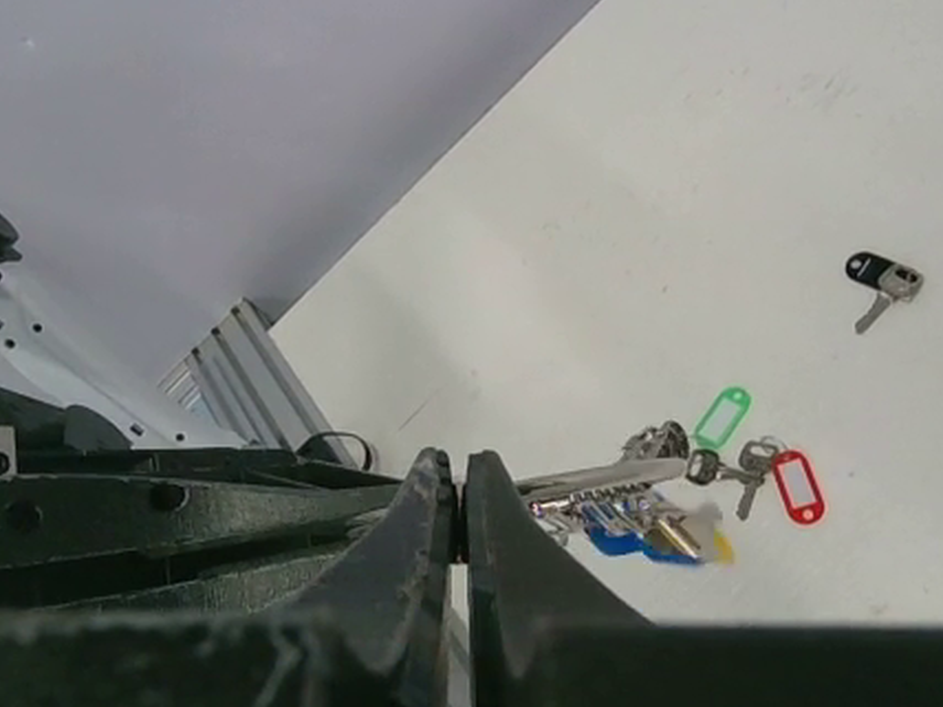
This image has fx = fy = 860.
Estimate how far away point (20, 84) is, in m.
0.655
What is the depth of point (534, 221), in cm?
73.8
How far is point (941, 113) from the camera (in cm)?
59.5
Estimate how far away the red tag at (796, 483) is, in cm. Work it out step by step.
Physical size ≈ 4.7 cm
Endpoints: (784, 451), (812, 523)
Apparent size = √((812 - 784)² + (523 - 451)²) = 77 px
Distance = focal length × physical size / apparent size = 860 × 4.7 / 77 = 52.5 cm
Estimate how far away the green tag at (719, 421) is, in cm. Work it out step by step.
Physical size ≈ 4.9 cm
Endpoints: (701, 446), (744, 388)
Apparent size = √((744 - 701)² + (446 - 388)²) = 72 px
Distance = focal length × physical size / apparent size = 860 × 4.9 / 72 = 58.5 cm
